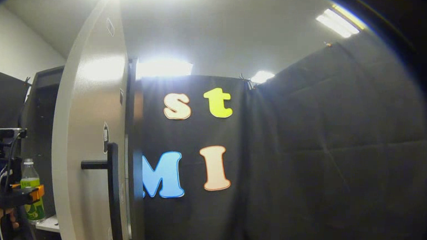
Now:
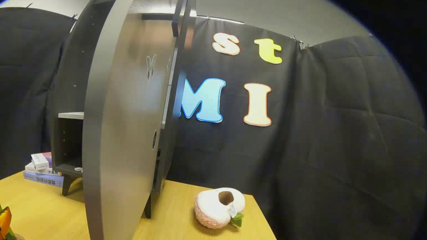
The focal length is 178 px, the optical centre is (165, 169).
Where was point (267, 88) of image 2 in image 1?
[221, 149]
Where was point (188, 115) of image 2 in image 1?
[152, 194]
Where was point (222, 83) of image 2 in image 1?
[178, 155]
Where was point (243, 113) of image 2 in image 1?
[203, 180]
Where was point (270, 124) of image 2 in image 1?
[230, 186]
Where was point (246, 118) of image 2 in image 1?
[206, 185]
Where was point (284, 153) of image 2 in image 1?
[248, 206]
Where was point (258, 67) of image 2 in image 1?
[210, 126]
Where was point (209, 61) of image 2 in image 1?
[162, 132]
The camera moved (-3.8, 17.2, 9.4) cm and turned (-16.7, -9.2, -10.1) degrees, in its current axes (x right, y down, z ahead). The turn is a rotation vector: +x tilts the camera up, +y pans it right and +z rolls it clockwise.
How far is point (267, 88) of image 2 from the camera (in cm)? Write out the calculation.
In image 1: (221, 149)
Lens distortion: too large to triangulate
Depth by eye ≈ 78.3 cm
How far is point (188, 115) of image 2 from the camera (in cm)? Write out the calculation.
In image 1: (152, 194)
Lens distortion: too large to triangulate
Depth by eye ≈ 85.2 cm
